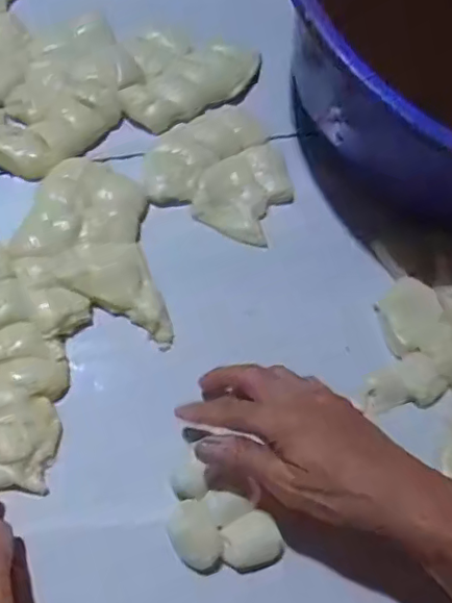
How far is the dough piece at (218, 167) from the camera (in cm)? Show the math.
Edges: (159, 139), (293, 199)
True span ~ 12.8 cm
Apparent span = sqrt((293 - 159)**2 + (199 - 139)**2) = 147 px
Focal length ~ 600 px
Depth = focal length * true span / apparent span = 600 * 12.8 / 147 = 52.2 cm
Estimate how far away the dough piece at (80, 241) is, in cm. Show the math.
Edges: (7, 245), (172, 325)
True span ~ 14.5 cm
Apparent span = sqrt((172 - 7)**2 + (325 - 245)**2) = 183 px
Depth = focal length * true span / apparent span = 600 * 14.5 / 183 = 47.5 cm
